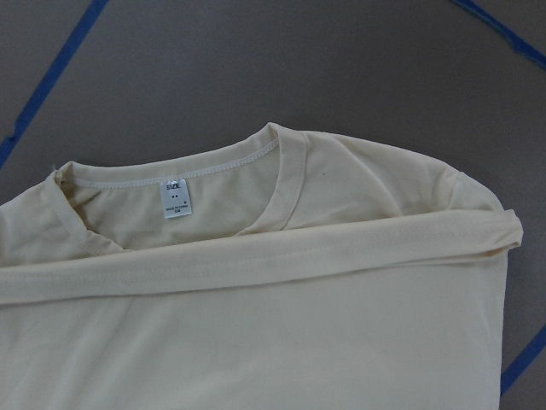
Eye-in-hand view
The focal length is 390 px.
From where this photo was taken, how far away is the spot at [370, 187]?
The depth is 28.2 centimetres.
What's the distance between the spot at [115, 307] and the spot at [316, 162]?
Looks like 18.6 centimetres.
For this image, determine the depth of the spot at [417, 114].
I'd estimate 27.6 centimetres.
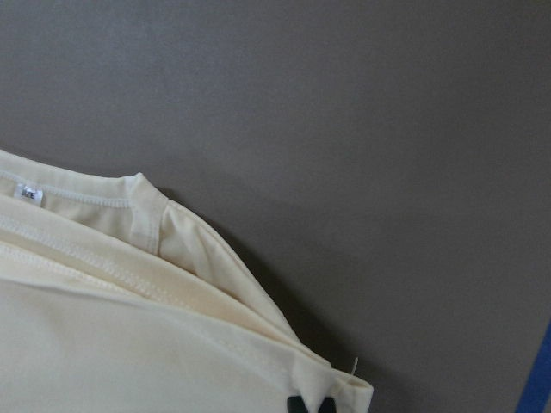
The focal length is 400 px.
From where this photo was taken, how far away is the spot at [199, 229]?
The depth is 20.1 centimetres.
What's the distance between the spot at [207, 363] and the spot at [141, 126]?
Looks like 12.8 centimetres.
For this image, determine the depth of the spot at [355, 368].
I'd estimate 19.1 centimetres.
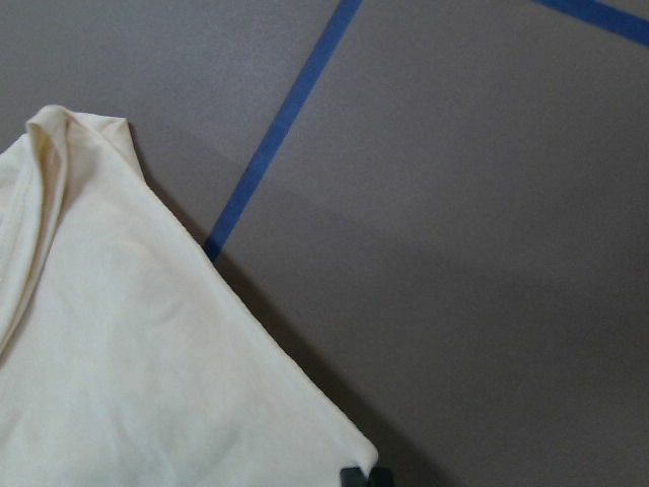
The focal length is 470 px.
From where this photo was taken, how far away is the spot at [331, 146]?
The depth is 22.9 centimetres.
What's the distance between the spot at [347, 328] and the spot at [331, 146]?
Looks like 8.8 centimetres.
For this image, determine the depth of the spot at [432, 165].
I'd estimate 21.4 centimetres.
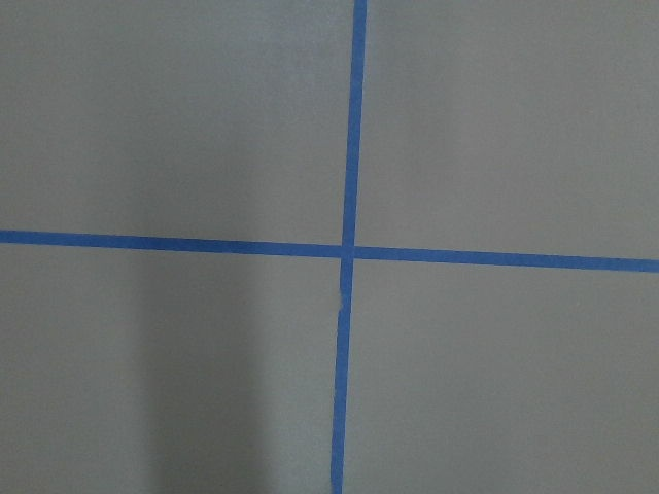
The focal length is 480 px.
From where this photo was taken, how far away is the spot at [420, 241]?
The depth is 37.4 centimetres.
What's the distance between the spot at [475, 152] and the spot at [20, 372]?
Looks like 39.3 centimetres.
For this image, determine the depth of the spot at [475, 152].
I'd estimate 37.4 centimetres.
